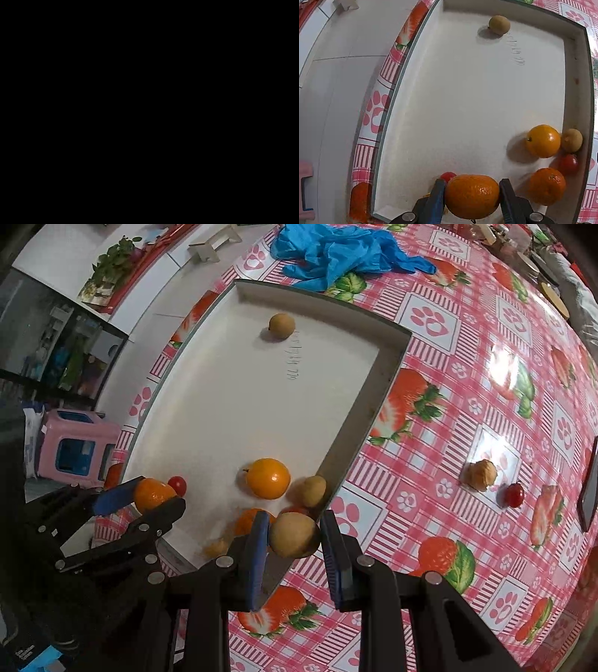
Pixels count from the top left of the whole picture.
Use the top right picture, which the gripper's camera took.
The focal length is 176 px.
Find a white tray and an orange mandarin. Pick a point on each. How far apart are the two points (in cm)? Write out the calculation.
White tray: pixel (578, 38), depth ≈ 19.4 cm
Orange mandarin: pixel (472, 196), depth ≈ 9.7 cm
Offset in the image plane ≈ 23.8 cm
Depth offset = 19.4 - 9.7 = 9.7 cm
Distance = √(offset in the image plane² + depth offset²) = √(23.8² + 9.7²) = 25.7 cm
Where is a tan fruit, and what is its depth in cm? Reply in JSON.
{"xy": [572, 140], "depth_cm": 16.9}
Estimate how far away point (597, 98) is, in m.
0.201
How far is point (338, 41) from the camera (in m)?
0.841
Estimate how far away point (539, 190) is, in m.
0.159
